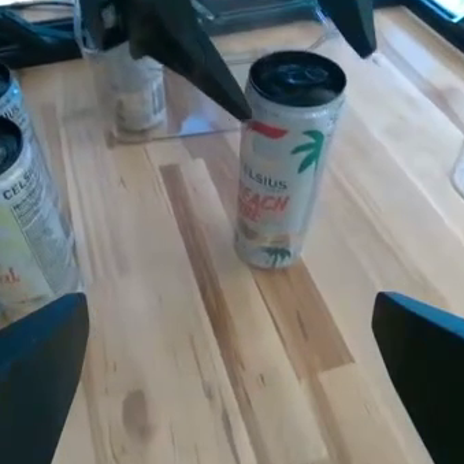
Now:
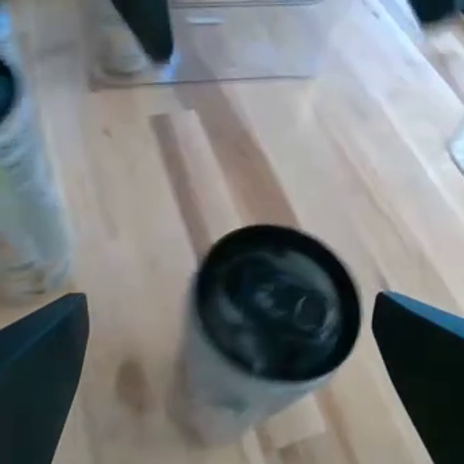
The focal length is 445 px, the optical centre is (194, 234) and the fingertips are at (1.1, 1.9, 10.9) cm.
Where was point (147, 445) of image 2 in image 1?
out of view
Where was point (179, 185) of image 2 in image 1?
[188, 227]
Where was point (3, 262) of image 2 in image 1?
[16, 295]
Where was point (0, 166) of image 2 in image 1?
[4, 206]
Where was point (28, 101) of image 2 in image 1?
[28, 152]
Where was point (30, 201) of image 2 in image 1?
[36, 238]
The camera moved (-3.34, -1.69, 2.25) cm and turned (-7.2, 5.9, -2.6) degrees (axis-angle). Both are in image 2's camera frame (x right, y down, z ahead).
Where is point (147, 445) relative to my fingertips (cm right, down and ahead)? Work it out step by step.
Match in image 1: out of view, so can't triangulate
Depth ≈ 25.6 cm
Right of the camera = (x - centre x) * depth / focal length = (147 - 194) * 25.6 / 445 = -2.7 cm
Down from the camera = (y - centre y) * depth / focal length = (445 - 234) * 25.6 / 445 = 12.1 cm
From the fingertips = (right, down, depth) - fingertips = (-2.7, 12.1, 25.6) - (1.1, 1.9, 10.9) = (-3.8, 10.2, 14.7) cm
Would the fingertips close on that exact spot? no
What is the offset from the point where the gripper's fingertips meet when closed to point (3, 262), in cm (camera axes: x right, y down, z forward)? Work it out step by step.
Match in image 1: (16, 295)
Lens distortion: small
Without the rotation = (16, 295) rotated by (7.2, -5.9, 2.6) degrees = (-39, 231)
Shift in x = -39 - 3 = -42 px
Pixels from centre = -39 - 194 = -233 px
Depth = (focal length * move right - pixels from centre * move ahead) / shift = (445 * (-3.34) - (-233) * 2.25) / (-42) = (-1486.3 - (-524.25)) / (-42) = -962.05 / (-42) = 22.9 cm
Right of the camera = (x - centre x) * depth / focal length = (3 - 194) * 22.9 / 445 = -9.8 cm
Down from the camera = (y - centre y) * depth / focal length = (262 - 234) * 22.9 / 445 = 1.4 cm
From the fingertips = (right, down, depth) - fingertips = (-9.8, 1.4, 22.9) - (1.1, 1.9, 10.9) = (-10.9, -0.5, 12.0) cm
Would the fingertips close on that exact spot? no
